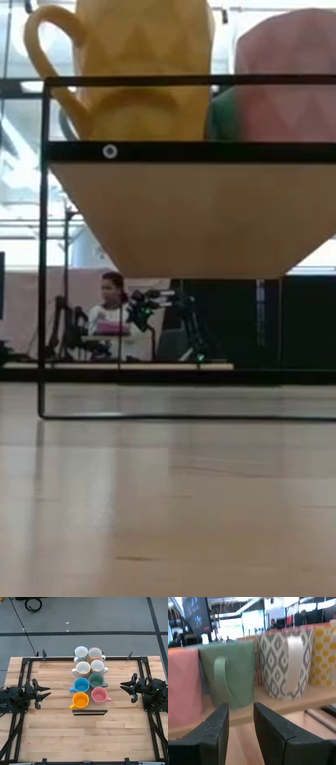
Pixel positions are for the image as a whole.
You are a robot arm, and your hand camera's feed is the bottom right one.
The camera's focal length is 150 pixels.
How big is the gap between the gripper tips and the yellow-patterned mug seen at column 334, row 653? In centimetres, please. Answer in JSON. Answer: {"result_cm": 20.7}
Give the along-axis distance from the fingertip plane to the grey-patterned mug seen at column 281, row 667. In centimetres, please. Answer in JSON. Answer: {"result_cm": 11.5}
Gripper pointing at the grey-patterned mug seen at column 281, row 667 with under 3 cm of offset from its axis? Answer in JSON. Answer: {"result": false}
